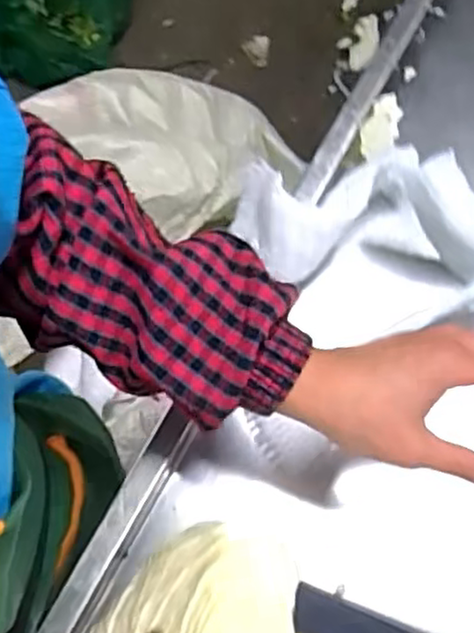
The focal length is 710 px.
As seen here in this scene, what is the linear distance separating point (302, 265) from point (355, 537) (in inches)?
10.26

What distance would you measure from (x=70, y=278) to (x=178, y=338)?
6.0cm

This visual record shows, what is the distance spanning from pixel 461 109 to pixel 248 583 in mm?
489

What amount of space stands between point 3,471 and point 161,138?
29.04 inches

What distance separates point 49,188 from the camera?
0.343 metres

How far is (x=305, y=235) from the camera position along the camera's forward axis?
0.536m

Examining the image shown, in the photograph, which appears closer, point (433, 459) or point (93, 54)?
point (433, 459)

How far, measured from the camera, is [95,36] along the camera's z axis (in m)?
1.425

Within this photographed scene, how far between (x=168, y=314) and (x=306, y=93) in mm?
1177

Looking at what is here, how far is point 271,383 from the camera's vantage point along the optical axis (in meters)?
0.364

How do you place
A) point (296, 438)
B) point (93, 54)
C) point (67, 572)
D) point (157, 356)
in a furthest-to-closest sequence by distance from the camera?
1. point (93, 54)
2. point (296, 438)
3. point (67, 572)
4. point (157, 356)

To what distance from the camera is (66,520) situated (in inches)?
19.75

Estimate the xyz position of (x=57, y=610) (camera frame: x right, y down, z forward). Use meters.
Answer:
(-0.121, 0.198, 0.472)

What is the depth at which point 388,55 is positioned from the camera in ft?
2.089

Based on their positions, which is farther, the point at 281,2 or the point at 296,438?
the point at 281,2

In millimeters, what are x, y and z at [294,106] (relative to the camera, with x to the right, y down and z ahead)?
(114, -412, 1429)

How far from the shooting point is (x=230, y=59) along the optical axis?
4.790 feet

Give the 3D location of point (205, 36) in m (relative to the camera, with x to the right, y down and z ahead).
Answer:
(-0.062, -0.557, 1.455)

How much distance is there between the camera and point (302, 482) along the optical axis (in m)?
0.599

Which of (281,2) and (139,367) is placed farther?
(281,2)

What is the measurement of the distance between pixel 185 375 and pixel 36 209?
107 millimetres

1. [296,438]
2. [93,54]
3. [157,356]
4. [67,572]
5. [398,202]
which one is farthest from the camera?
[93,54]

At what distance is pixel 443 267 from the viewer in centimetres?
59.4
